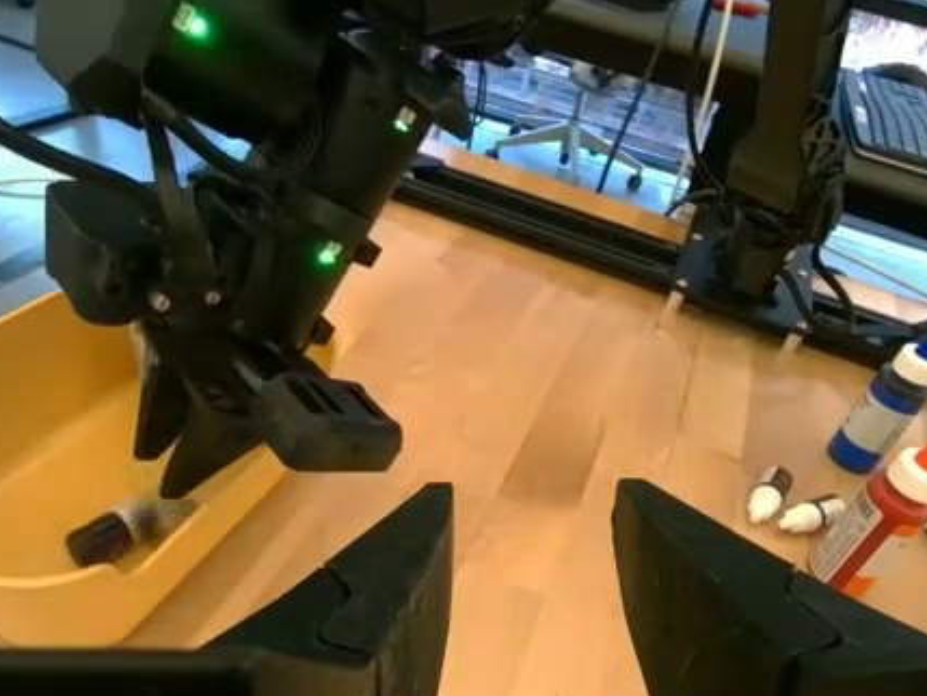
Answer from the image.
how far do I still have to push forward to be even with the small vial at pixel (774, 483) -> 30.6 centimeters
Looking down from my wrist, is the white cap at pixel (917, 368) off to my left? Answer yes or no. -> no
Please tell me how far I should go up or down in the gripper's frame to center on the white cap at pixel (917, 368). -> down 8.1 centimeters
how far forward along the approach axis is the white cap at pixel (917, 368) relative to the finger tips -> 32.5 centimeters
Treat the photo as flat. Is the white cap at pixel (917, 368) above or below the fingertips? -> above
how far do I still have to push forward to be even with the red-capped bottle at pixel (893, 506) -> 22.3 centimeters
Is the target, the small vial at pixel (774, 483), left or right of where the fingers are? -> right
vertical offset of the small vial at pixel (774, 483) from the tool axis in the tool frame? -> down 15.2 centimeters
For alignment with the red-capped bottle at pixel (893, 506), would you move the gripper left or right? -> right
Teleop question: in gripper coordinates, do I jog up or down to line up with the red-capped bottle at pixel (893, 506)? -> down
